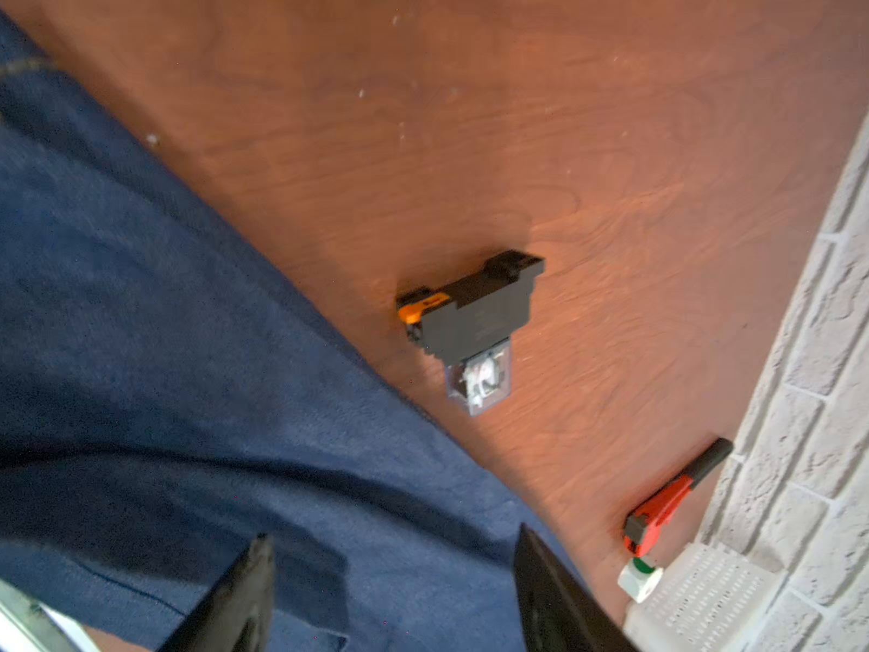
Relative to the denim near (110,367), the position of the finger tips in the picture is lower.
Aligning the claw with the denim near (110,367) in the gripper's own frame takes 8.4 cm to the left and 3.2 cm up.
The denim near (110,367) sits 9.6 cm from the gripper's fingertips.
